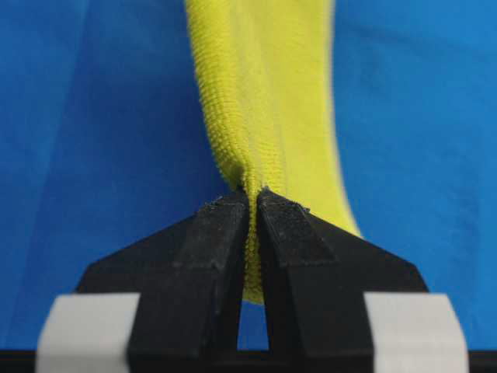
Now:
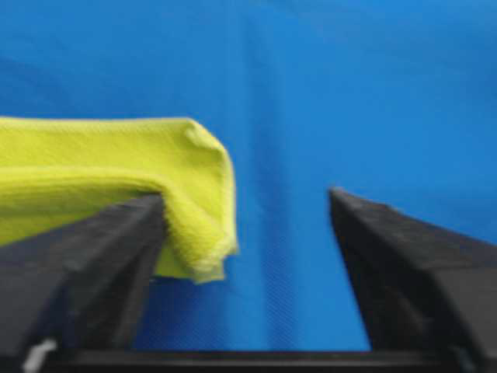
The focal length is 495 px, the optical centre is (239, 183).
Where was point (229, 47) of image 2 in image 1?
out of view
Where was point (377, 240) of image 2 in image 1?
on the gripper
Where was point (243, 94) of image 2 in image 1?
out of view
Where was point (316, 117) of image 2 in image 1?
out of view
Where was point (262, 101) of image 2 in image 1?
out of view
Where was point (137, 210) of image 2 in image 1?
on the gripper
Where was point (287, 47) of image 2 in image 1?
out of view
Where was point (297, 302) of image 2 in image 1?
out of view
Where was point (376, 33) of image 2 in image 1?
out of view
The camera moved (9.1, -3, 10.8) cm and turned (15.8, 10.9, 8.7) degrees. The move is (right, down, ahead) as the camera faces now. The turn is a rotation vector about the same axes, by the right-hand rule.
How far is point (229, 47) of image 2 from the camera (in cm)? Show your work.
Match in image 1: out of view, so can't triangulate
Estimated depth ≈ 29.8 cm
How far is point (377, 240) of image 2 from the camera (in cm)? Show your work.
Match in image 1: it moves with the camera, so can't triangulate
Estimated depth ≈ 10.7 cm
